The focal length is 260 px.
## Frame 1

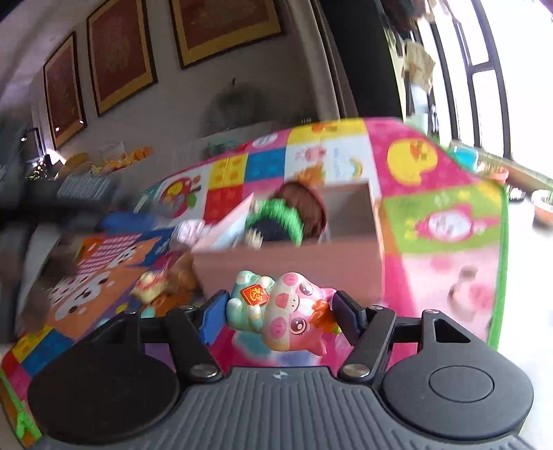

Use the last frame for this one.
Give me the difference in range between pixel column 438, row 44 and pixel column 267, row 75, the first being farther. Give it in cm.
101.4
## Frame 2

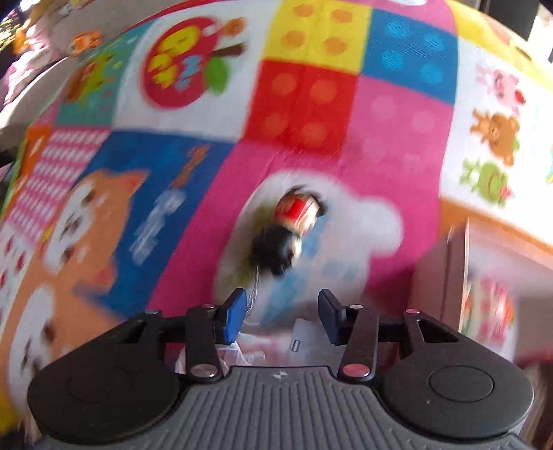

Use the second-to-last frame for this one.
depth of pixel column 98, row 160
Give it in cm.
171.2
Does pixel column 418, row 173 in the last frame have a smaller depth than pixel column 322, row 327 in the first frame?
No.
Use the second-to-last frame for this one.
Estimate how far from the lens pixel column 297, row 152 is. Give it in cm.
58.7
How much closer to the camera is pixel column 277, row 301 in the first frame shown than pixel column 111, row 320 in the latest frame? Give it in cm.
4.2
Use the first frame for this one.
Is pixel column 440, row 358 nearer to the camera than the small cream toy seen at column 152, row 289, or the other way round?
pixel column 440, row 358
